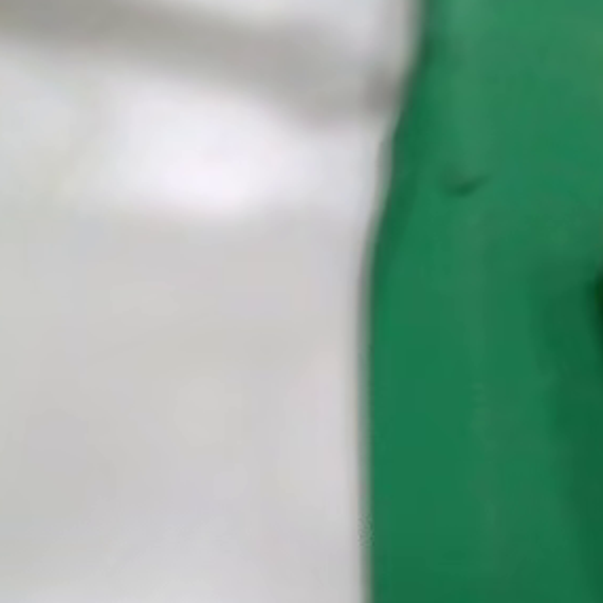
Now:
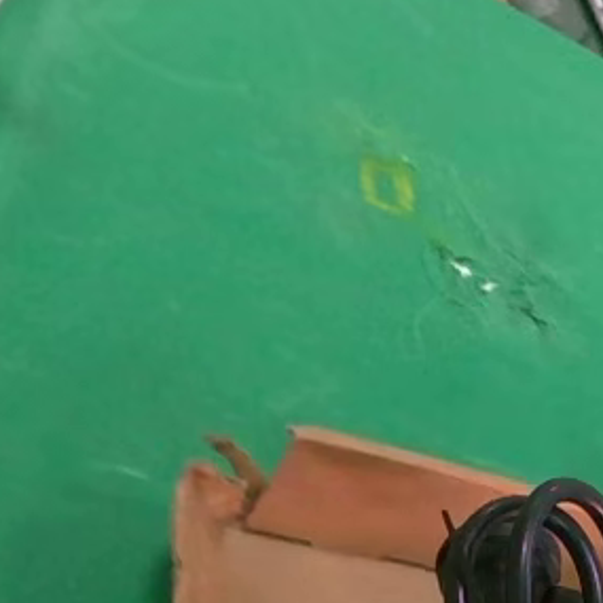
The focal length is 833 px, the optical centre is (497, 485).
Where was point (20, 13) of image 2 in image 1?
[436, 5]
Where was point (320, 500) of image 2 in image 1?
out of view
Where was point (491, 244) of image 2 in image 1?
out of view
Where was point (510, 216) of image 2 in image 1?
out of view
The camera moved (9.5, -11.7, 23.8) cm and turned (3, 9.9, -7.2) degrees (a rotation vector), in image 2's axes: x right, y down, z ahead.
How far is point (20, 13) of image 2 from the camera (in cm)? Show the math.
Match in image 1: (436, 5)
Lens distortion: too large to triangulate
Depth by eye ~ 33.6 cm
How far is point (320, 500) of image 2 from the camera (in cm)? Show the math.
Match in image 1: out of view, so can't triangulate
Depth by eye ~ 28.8 cm
